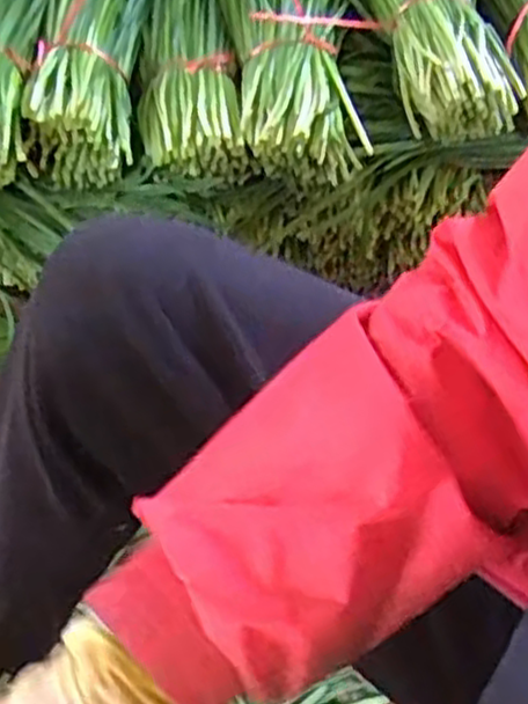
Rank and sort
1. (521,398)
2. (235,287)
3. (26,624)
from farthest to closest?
(26,624)
(235,287)
(521,398)

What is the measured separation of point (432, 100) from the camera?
2.212ft

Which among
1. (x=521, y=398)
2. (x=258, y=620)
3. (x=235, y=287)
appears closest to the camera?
(x=258, y=620)

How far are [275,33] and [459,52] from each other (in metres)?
0.16

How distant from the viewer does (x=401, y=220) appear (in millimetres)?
754

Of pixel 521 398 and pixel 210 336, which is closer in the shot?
pixel 521 398

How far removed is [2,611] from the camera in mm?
573

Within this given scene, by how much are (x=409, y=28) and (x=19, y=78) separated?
325 millimetres

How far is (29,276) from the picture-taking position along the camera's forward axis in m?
0.78

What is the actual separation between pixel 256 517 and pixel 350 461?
41mm

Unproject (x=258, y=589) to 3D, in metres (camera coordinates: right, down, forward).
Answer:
(-0.001, 0.083, 0.302)

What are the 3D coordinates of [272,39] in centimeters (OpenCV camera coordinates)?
(0.7, -26.7, 71.2)

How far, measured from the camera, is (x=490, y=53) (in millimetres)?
687

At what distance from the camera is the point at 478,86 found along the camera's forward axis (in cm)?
67.1

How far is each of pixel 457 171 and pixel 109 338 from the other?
0.43m

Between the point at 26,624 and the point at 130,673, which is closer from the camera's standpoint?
the point at 130,673

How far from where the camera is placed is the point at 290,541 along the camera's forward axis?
30.8cm

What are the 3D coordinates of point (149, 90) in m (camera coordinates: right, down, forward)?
(-0.097, -0.223, 0.722)

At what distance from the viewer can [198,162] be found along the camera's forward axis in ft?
2.31

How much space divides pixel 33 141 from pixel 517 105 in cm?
40.4

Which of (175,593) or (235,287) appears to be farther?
(235,287)

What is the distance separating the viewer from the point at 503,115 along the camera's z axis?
0.71m
